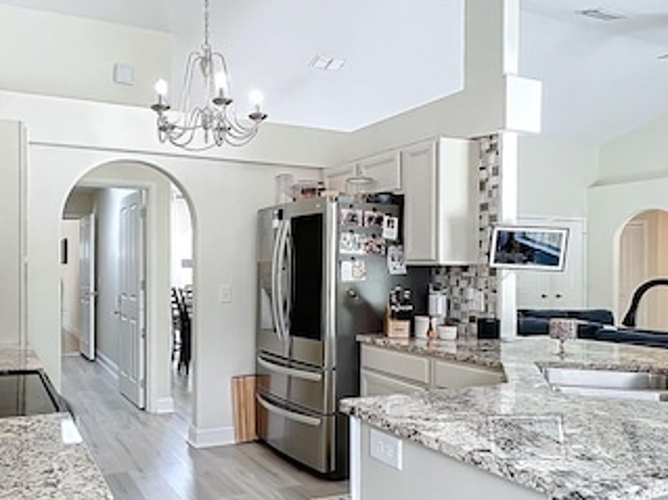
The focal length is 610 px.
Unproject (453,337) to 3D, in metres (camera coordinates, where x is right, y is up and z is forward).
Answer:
(0.67, -0.53, 3.73)

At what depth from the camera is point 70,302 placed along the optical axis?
9.64 metres

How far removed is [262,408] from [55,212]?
6.84ft

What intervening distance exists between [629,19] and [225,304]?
4.04m

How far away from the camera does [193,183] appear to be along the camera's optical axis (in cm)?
442

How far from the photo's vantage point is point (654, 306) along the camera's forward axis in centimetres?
899

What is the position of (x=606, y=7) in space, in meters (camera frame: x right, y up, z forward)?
(2.01, 1.84, 5.12)

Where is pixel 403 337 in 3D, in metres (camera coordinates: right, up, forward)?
(0.39, -0.55, 3.82)

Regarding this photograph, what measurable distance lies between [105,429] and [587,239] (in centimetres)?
675

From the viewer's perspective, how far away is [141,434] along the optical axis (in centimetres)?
463

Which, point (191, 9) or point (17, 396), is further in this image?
point (191, 9)

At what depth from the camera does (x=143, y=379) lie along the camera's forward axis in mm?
5328

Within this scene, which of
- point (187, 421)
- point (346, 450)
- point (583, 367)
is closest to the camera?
point (583, 367)

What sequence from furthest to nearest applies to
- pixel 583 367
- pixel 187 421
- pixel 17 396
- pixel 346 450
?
pixel 187 421
pixel 346 450
pixel 583 367
pixel 17 396

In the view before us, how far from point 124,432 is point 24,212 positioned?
2.21 meters

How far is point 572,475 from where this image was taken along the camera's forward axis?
4.33 ft

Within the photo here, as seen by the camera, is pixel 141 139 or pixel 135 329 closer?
pixel 141 139

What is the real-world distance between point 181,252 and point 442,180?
5434 millimetres

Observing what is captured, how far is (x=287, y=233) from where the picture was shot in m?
4.14

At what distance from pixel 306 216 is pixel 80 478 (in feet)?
9.65

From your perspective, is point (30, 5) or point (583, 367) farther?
point (30, 5)

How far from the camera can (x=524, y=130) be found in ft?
12.1

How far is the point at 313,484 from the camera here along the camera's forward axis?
3766mm
